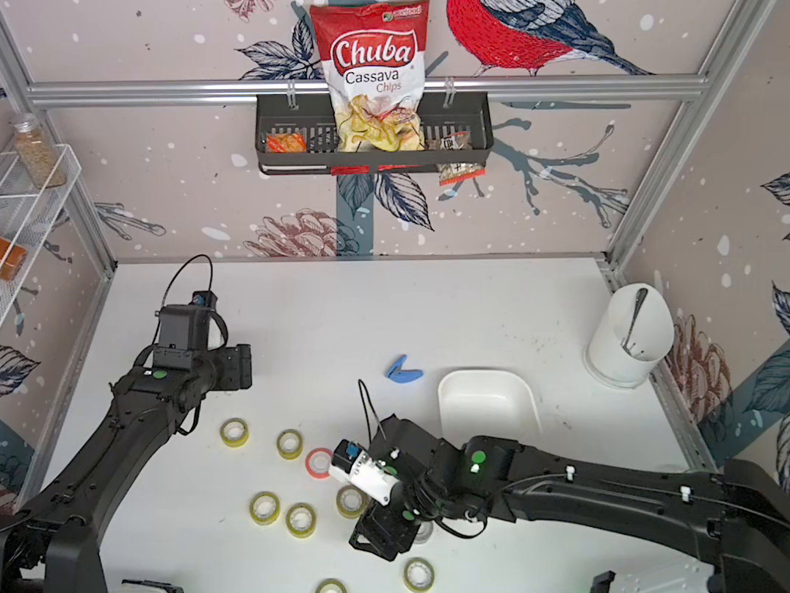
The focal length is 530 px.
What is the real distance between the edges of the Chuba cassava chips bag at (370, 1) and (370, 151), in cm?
22.0
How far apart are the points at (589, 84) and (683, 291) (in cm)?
47.0
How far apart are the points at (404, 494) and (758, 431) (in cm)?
63.5
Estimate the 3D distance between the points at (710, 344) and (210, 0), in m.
1.054
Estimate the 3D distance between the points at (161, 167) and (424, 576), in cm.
89.3
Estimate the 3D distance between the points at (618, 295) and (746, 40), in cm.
45.2
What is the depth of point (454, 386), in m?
0.961
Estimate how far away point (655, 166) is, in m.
1.076
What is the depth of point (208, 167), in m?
1.089
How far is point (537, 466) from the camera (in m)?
0.540
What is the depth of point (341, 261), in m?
1.278
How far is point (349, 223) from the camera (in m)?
1.219
